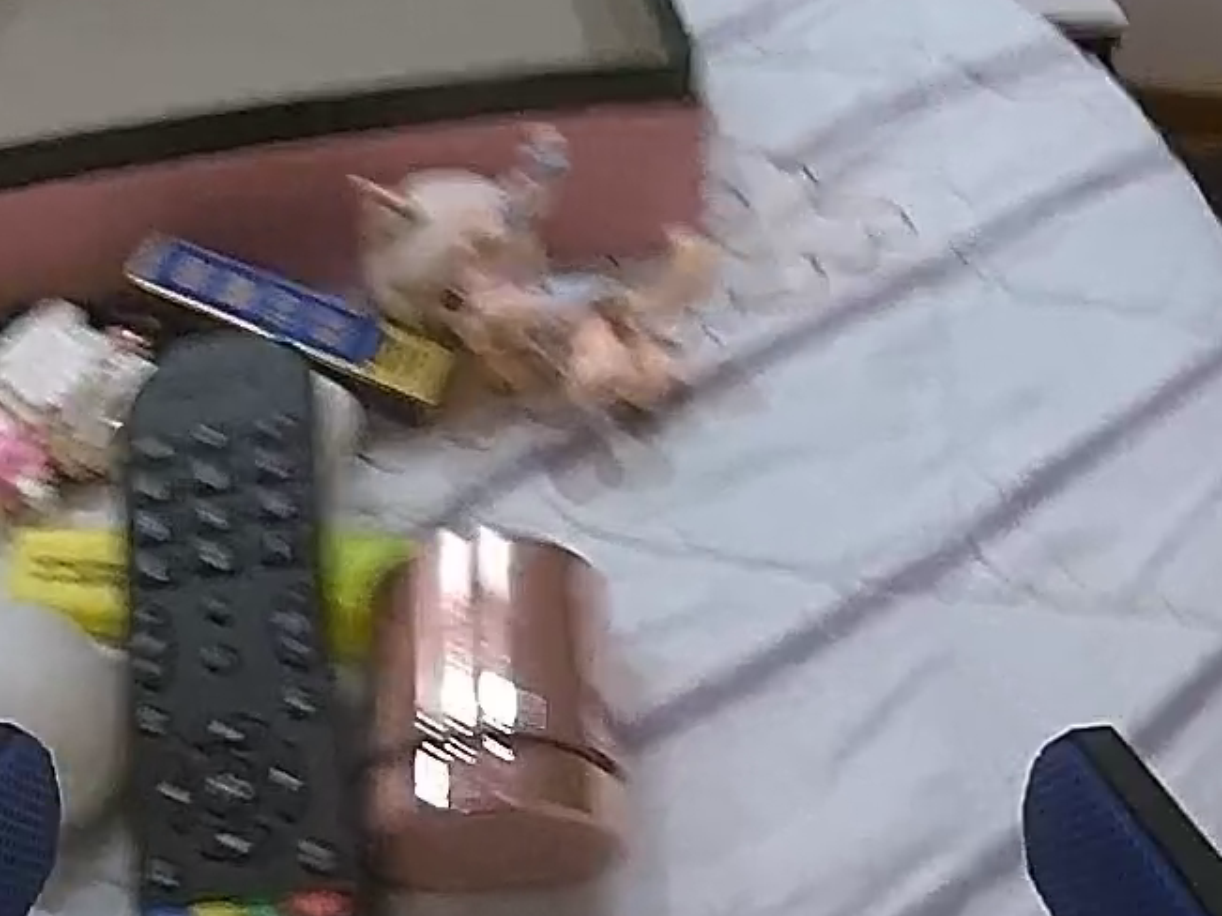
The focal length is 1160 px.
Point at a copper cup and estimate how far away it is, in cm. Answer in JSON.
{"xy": [498, 746], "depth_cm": 17.9}
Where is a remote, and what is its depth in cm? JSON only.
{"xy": [258, 898], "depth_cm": 18.1}
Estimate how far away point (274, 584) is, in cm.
21.0
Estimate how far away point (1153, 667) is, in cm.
21.2
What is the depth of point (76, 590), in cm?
22.8
